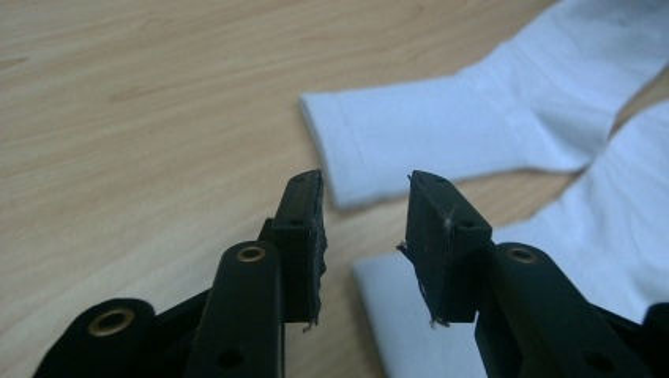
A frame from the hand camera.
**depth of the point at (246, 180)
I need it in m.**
From where the picture was taken, the point at (246, 180) is about 0.164 m away.

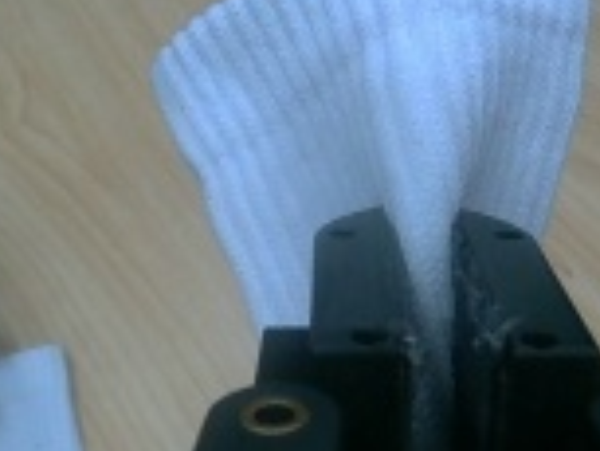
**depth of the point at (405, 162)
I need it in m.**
From where the picture was taken, the point at (405, 162) is about 0.095 m away.

